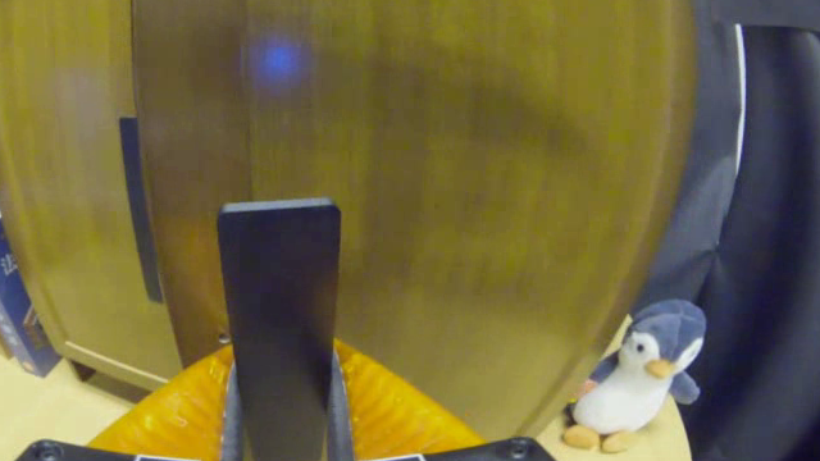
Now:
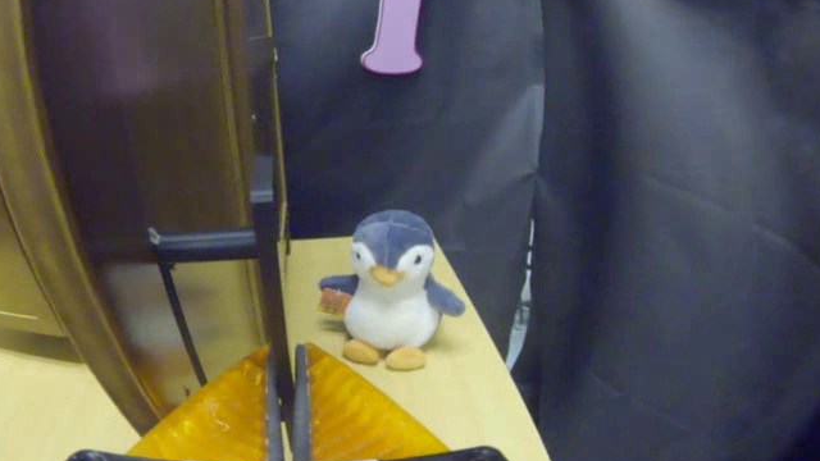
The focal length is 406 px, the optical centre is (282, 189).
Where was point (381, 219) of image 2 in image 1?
[670, 310]
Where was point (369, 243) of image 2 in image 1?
[659, 337]
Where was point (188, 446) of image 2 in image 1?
on the gripper
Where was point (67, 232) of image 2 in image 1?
moved
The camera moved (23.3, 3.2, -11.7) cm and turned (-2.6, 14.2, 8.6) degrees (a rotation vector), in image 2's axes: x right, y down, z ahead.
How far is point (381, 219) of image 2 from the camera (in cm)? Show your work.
Same point in image 1: (670, 310)
Lens distortion: too large to triangulate
Depth by eye ≈ 47.0 cm
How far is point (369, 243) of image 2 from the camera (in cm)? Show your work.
Same point in image 1: (659, 337)
Lens distortion: too large to triangulate
Depth by eye ≈ 46.4 cm
